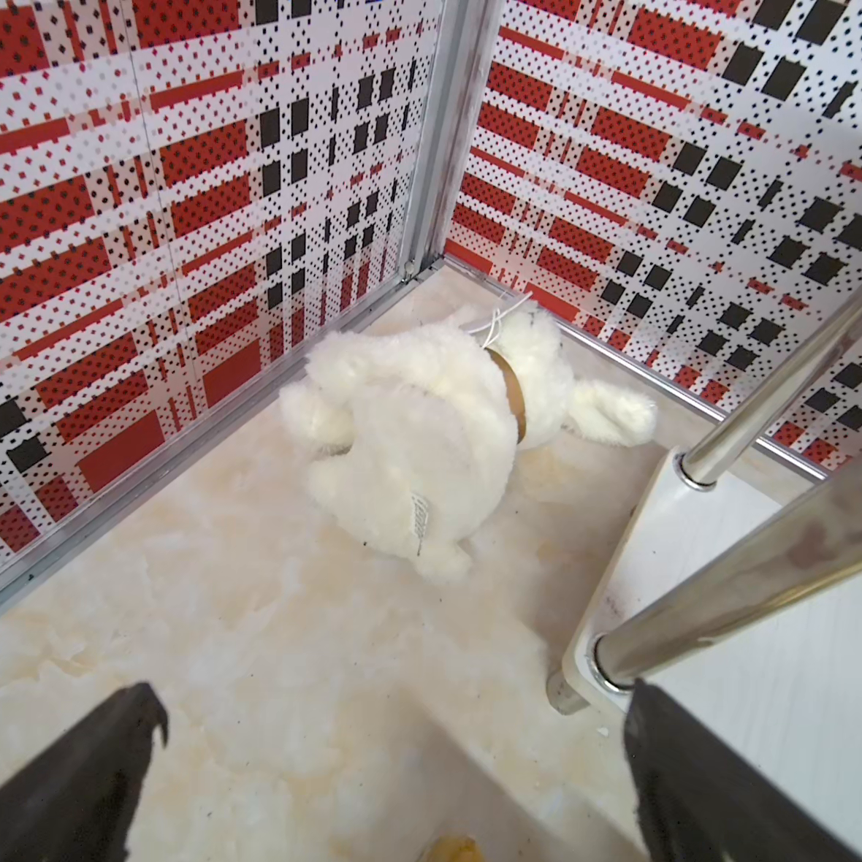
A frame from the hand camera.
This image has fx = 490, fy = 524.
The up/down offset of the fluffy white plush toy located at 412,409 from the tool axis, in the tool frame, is 2.7 cm down.
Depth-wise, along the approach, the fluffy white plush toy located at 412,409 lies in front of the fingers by 19.3 cm.
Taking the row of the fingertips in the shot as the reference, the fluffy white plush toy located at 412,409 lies above it.
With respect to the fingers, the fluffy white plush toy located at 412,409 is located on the right.
